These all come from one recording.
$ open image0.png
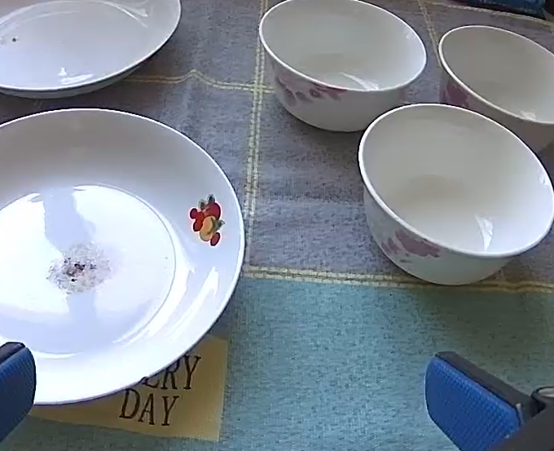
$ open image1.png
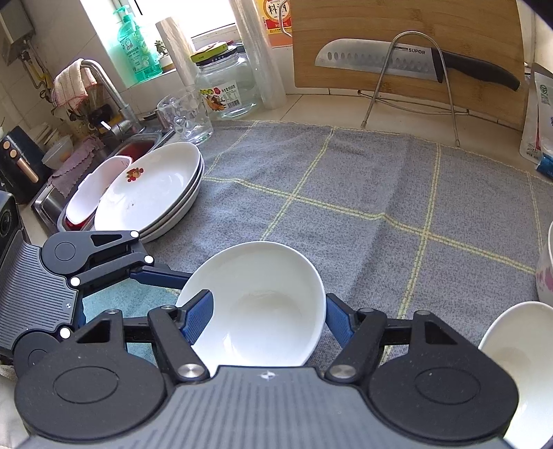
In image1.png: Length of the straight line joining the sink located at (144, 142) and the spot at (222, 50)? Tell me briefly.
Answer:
approx 32.3 centimetres
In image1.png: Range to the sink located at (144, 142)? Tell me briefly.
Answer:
Around 57.3 centimetres.
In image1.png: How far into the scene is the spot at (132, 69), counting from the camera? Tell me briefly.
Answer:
62.1 centimetres, roughly.
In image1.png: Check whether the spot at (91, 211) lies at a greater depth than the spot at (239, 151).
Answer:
Yes.
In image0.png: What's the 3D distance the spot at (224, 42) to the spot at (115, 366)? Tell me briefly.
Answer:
Roughly 28.9 centimetres in a straight line.
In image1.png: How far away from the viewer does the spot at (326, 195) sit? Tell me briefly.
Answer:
The spot at (326, 195) sits about 28.0 centimetres away.
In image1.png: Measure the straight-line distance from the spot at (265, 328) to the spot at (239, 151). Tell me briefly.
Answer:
Somewhere around 29.0 centimetres.
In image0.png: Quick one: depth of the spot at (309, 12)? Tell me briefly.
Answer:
About 41.5 centimetres.
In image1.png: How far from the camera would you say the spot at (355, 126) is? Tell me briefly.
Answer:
The spot at (355, 126) sits about 34.6 centimetres away.
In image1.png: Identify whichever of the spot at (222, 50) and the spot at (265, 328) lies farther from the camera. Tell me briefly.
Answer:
The spot at (222, 50) is further.
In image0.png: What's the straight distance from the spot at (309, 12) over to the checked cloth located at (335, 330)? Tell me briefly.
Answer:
23.1 centimetres or so.
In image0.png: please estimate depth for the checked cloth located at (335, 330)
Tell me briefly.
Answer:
Around 30.8 centimetres.
